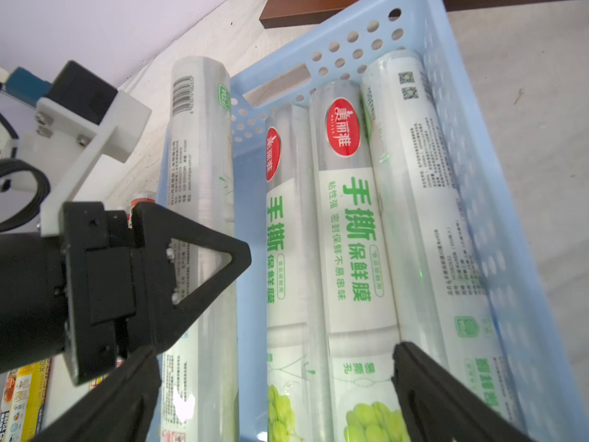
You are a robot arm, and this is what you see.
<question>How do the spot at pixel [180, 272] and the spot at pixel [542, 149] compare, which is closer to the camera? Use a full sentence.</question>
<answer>For the spot at pixel [180, 272] versus the spot at pixel [542, 149], closer to the camera is the spot at pixel [180, 272].</answer>
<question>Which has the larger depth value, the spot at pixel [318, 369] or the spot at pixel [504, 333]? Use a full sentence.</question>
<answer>Of the spot at pixel [318, 369] and the spot at pixel [504, 333], the more distant from the viewpoint is the spot at pixel [318, 369].</answer>
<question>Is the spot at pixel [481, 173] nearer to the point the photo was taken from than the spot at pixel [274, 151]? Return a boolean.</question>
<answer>True</answer>
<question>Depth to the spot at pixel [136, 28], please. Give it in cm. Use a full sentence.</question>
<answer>The spot at pixel [136, 28] appears at a camera distance of 47.5 centimetres.</answer>
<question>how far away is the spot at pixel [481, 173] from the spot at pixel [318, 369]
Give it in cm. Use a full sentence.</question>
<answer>Going straight from the spot at pixel [318, 369] to the spot at pixel [481, 173] covers 14.5 centimetres.</answer>
